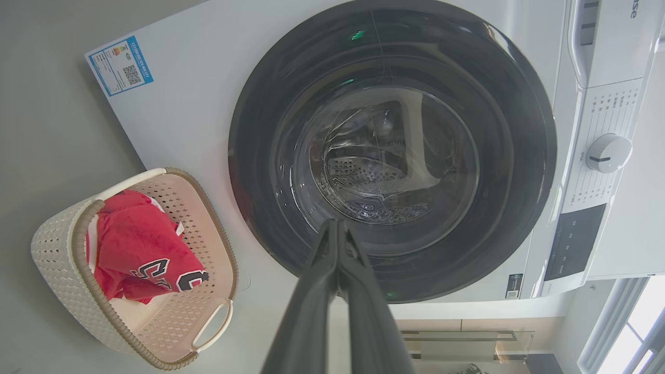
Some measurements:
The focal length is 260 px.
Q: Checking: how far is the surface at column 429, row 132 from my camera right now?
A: About 0.365 metres.
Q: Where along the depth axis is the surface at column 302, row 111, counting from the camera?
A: About 0.344 metres.
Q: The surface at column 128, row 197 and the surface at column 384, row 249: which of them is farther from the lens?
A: The surface at column 384, row 249.
